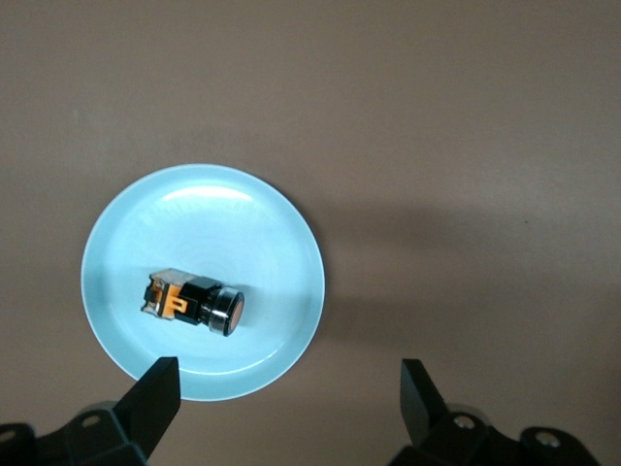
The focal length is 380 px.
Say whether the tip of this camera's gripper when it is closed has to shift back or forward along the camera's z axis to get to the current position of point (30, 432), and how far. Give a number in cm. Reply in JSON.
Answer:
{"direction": "back", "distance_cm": 6.4}

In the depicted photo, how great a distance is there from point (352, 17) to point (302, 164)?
0.386 ft

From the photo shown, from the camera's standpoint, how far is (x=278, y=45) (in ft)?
0.942

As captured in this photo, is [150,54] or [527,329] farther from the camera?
[527,329]

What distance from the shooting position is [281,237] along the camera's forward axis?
11.72 inches

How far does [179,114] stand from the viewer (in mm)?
291

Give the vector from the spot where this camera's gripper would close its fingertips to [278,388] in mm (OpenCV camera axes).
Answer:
(-19, 67, 155)

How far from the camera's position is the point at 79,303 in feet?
1.007

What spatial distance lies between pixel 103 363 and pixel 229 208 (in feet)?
0.561

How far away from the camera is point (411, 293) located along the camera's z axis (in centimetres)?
31.3

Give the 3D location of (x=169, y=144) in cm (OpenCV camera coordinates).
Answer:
(-11.3, -7.3, 29.4)

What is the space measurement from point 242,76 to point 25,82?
0.165 meters

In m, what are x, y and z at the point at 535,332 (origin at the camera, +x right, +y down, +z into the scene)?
(0.190, 0.082, 0.319)

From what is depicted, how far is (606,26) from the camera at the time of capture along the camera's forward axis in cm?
29.2

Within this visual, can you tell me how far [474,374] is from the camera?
32.2 centimetres

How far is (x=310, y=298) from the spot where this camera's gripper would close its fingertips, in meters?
0.135

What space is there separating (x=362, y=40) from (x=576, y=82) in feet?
0.571

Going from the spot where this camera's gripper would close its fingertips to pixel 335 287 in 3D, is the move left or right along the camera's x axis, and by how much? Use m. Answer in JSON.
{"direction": "right", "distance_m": 0.028}

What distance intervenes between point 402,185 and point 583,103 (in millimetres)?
159

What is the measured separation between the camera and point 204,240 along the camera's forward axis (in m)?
0.300

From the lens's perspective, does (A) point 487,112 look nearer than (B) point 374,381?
Yes

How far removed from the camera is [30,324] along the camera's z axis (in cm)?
30.8

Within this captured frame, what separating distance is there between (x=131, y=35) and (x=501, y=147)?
0.988 feet

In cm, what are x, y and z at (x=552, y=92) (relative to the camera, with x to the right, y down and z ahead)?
(19.0, -11.5, 29.6)
